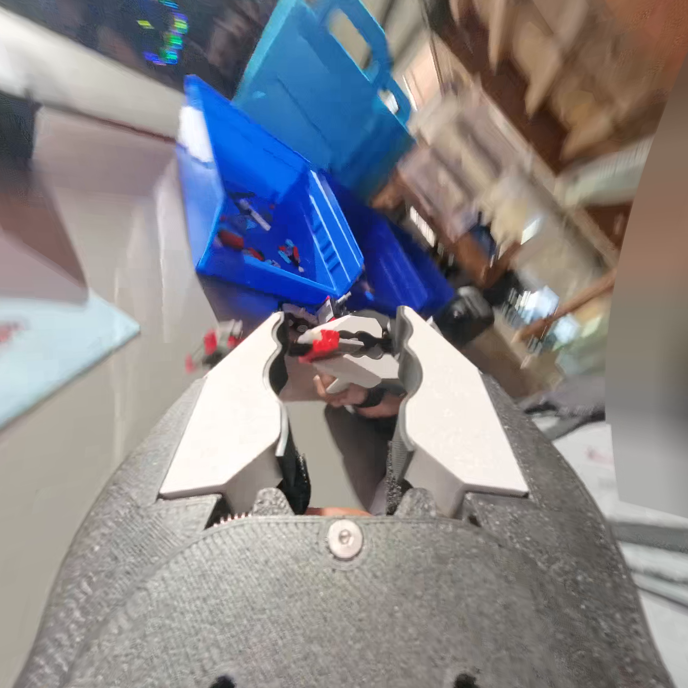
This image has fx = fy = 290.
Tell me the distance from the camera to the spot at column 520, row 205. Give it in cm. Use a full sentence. The z-distance from the camera to the spot at column 520, row 205 is 492.9 cm.
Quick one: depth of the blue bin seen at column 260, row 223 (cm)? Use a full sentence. The z-distance from the camera to the blue bin seen at column 260, row 223 is 49.1 cm.
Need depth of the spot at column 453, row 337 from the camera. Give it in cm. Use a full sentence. The camera sees the spot at column 453, row 337 at a depth of 29.2 cm.
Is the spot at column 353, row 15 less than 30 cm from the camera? no
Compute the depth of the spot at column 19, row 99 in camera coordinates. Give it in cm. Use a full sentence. The camera is separated from the spot at column 19, row 99 by 24.1 cm.
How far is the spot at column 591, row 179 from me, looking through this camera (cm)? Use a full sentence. The distance between the lens and the spot at column 591, row 179 is 416.5 cm.
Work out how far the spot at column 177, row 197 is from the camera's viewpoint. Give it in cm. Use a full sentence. The range from the camera to the spot at column 177, row 197 is 39.5 cm.
